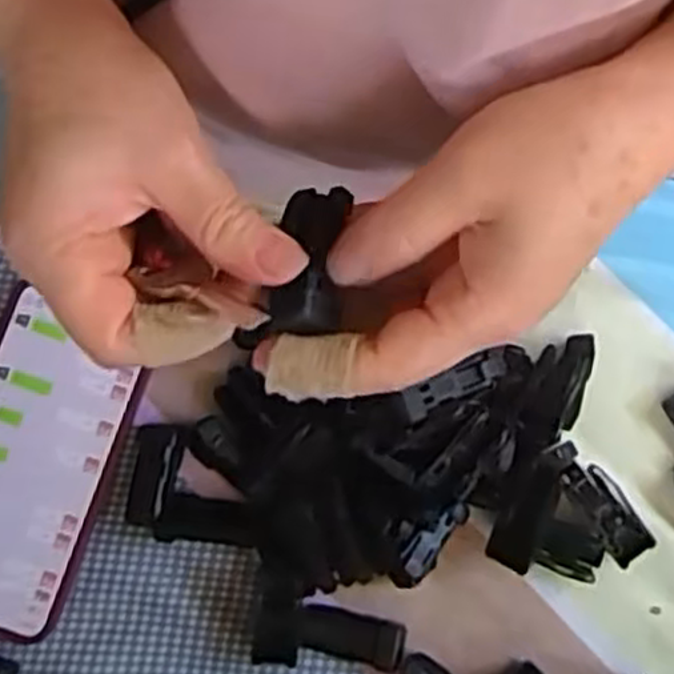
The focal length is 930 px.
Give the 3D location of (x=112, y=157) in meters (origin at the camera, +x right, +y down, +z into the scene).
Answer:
(-0.062, -0.050, 0.255)

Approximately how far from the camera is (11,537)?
45.4cm

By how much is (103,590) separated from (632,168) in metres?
0.330

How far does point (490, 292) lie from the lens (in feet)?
0.819

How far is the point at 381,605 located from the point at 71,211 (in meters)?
0.270

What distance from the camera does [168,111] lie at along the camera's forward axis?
0.265 metres

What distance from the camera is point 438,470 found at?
41.8cm

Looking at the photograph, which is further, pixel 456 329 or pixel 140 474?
pixel 140 474

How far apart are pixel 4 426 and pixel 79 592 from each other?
0.085m

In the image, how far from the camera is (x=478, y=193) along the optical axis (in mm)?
244

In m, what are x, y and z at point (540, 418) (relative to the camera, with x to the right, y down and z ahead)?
(0.090, 0.035, 0.414)

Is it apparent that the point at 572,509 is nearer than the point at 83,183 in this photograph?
No

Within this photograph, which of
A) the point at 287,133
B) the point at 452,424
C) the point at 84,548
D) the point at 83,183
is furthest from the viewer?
the point at 84,548

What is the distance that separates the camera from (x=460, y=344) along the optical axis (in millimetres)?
255

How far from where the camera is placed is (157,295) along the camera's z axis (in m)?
0.274

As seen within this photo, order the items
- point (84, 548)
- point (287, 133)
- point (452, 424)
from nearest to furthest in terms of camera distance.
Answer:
point (287, 133)
point (452, 424)
point (84, 548)

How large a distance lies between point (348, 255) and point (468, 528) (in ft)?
0.725

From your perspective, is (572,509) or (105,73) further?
(572,509)

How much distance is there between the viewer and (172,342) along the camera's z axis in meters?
0.266

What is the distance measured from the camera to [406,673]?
445 mm

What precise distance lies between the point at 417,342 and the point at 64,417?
0.830 ft

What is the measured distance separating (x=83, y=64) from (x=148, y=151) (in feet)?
0.102

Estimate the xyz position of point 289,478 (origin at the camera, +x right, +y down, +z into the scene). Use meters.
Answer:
(-0.021, 0.062, 0.428)
